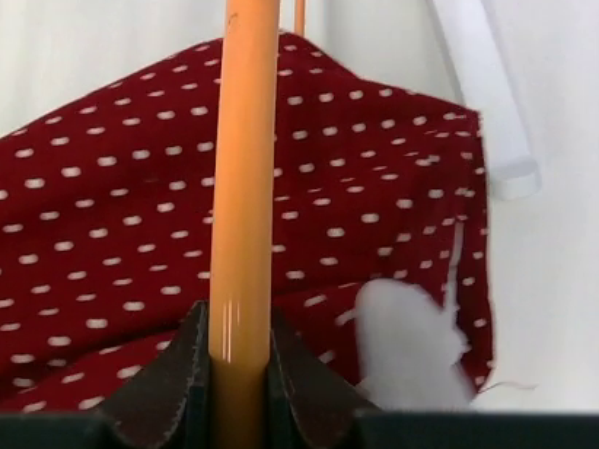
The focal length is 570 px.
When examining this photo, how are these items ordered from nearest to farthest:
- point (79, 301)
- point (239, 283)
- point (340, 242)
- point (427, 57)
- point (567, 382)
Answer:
point (239, 283) < point (79, 301) < point (340, 242) < point (567, 382) < point (427, 57)

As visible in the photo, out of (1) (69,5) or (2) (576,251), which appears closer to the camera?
(2) (576,251)

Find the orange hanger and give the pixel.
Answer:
(247, 105)

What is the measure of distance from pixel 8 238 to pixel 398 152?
0.452ft

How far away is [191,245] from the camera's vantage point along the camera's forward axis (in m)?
0.18

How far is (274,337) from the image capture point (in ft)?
0.38

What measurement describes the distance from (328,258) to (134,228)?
0.215ft

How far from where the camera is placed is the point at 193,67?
0.21 m

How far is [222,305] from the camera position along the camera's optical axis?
10.1 centimetres

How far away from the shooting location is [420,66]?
40.4 centimetres

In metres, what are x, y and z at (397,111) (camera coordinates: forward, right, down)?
(0.224, 0.037, -0.043)

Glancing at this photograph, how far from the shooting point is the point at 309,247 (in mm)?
196

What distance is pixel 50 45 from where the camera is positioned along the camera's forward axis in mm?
426

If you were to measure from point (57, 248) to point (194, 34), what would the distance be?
0.939 feet

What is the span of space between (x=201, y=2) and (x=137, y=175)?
11.03 inches

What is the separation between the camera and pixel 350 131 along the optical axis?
22.0 centimetres

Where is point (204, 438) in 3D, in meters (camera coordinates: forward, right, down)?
(0.086, -0.015, 0.033)

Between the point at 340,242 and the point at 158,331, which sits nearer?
the point at 158,331
